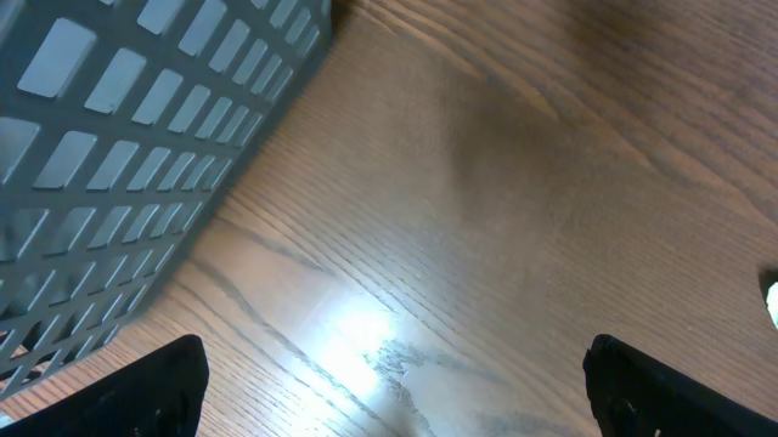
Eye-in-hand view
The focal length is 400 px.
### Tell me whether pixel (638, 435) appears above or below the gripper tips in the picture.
below

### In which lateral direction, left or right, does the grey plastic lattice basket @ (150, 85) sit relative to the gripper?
left

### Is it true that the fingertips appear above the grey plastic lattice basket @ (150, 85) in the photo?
no

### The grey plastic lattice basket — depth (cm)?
16.2 cm

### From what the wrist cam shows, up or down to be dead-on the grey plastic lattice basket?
up

